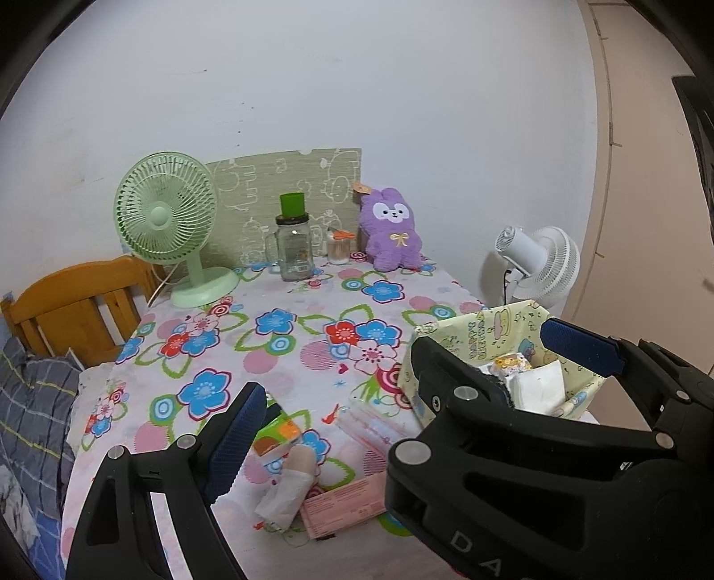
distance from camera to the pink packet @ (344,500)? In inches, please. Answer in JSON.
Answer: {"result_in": 7.9}
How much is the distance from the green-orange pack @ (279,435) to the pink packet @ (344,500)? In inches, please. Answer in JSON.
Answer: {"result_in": 3.6}
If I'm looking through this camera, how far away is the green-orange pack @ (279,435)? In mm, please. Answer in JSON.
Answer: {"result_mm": 246}
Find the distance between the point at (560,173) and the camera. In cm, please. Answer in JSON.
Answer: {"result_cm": 75.8}
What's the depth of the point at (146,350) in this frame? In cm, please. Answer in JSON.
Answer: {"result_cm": 37.7}
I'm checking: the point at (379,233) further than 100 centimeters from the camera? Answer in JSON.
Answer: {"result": false}
